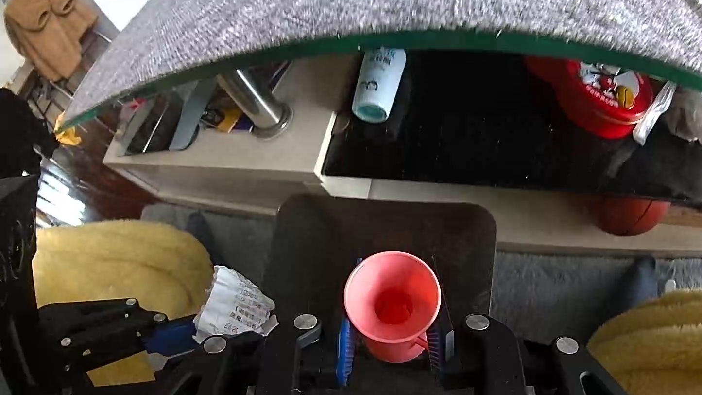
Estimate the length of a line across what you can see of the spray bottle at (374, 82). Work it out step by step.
Physical size ≈ 4.1 cm
Edge pixels: (358, 78), (398, 89)
Size in pixels = √((398 − 358)² + (89 − 78)²) = 41 px
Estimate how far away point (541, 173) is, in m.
0.243
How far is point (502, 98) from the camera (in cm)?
28.1
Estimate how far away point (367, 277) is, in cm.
9.5
